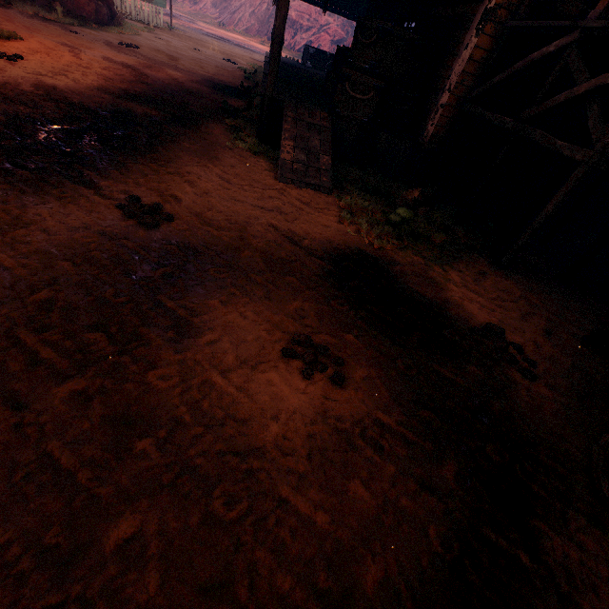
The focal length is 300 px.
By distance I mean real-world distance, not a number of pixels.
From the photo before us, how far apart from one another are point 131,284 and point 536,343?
4.83m

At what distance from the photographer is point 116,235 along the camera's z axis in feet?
11.0

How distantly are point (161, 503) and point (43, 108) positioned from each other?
7025mm

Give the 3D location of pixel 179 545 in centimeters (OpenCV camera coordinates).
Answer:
(-66, 128, 162)

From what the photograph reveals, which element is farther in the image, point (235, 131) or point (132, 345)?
point (235, 131)

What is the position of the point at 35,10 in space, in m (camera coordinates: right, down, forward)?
(-10.62, -11.60, 12.03)

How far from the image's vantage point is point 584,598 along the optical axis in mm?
1928

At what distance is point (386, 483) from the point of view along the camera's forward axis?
2.14 m

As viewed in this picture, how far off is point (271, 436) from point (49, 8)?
1959 cm

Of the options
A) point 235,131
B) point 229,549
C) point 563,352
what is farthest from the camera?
point 235,131

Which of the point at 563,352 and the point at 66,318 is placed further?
the point at 563,352

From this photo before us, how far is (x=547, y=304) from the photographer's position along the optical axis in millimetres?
4926

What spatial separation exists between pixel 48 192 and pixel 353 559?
4.68 metres

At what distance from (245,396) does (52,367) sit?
134cm

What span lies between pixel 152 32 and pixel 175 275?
2187 centimetres

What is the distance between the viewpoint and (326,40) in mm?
38594

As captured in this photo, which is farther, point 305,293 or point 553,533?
point 305,293

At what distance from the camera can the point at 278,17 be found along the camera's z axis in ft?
18.6

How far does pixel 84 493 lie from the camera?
5.46 feet

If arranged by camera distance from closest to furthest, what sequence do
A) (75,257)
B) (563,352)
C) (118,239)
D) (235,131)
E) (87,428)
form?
(87,428) → (75,257) → (118,239) → (563,352) → (235,131)

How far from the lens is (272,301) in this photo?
10.6 feet

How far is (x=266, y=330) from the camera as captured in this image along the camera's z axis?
114 inches

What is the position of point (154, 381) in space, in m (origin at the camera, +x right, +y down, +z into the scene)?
(-1.10, 0.56, 2.23)
